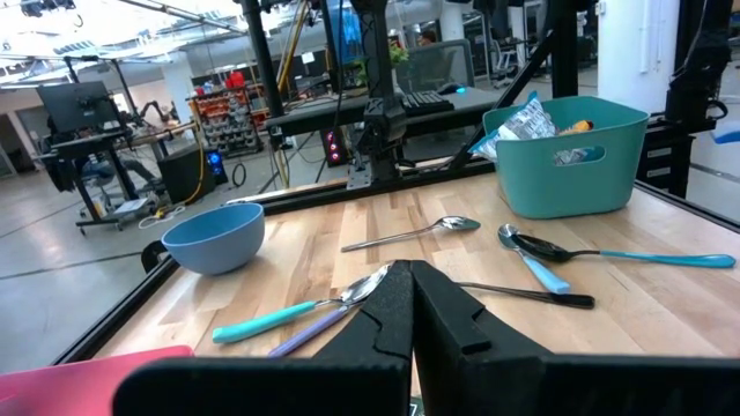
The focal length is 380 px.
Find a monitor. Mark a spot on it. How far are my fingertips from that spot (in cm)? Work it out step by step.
Where the fingertips would meet: pixel (407, 277), depth ~ 11.0 cm
Monitor: pixel (81, 108), depth ~ 305.8 cm
Ahead = object depth - fingertip depth = 305.8 - 11.0 = 294.8 cm
Right of the fingertips ~ -242.0 cm
Down from the fingertips ~ -87.5 cm
Distance = sqrt(ahead**2 + right**2 + down**2) = sqrt(294.8**2 + (-242.0)**2 + (-87.5)**2) = 391.3 cm
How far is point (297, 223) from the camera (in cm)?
67.0
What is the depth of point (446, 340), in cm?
6.7
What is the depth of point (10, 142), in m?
4.69
